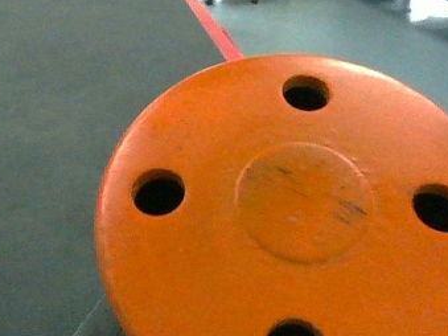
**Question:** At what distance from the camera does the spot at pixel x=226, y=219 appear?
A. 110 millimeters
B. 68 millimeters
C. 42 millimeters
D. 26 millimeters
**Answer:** B. 68 millimeters

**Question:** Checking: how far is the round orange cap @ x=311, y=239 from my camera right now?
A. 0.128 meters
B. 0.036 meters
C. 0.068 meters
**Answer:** C. 0.068 meters

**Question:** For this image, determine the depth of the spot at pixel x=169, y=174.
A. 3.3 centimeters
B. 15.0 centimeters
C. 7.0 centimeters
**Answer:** C. 7.0 centimeters

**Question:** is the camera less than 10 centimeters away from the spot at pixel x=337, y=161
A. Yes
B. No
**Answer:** A. Yes

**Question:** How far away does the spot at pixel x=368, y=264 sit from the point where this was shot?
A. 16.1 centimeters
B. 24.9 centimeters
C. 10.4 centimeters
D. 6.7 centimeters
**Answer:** D. 6.7 centimeters

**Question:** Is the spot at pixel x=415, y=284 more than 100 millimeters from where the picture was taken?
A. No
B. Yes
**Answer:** A. No

